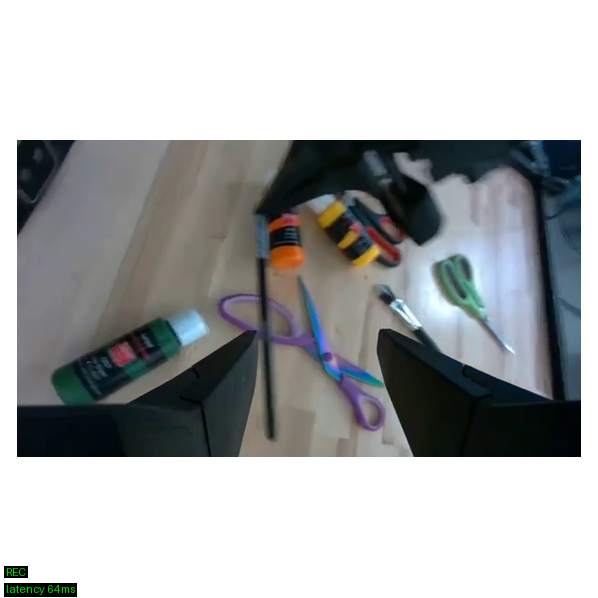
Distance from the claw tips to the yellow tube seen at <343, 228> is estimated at 23 cm.
